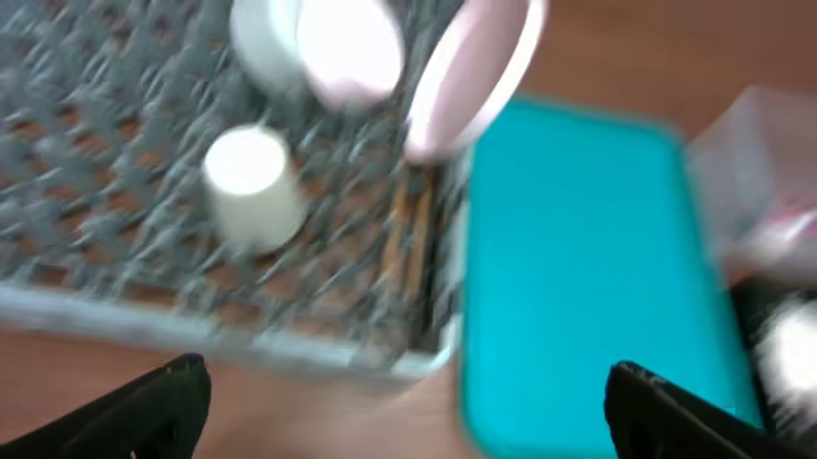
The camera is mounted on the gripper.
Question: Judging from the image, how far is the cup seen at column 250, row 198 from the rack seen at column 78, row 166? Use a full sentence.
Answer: Going straight from the cup seen at column 250, row 198 to the rack seen at column 78, row 166 covers 213 mm.

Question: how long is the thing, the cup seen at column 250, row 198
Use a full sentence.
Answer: Measured end to end, the cup seen at column 250, row 198 is approximately 109 mm.

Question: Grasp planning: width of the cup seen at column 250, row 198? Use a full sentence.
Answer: The estimated width of the cup seen at column 250, row 198 is 67 mm.

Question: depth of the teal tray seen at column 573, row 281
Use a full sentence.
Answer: The teal tray seen at column 573, row 281 lies at roughly 454 mm from the camera.

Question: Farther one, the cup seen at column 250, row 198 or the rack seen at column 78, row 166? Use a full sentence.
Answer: Comparing the cup seen at column 250, row 198 with the rack seen at column 78, row 166, the object at greater depth is the rack.

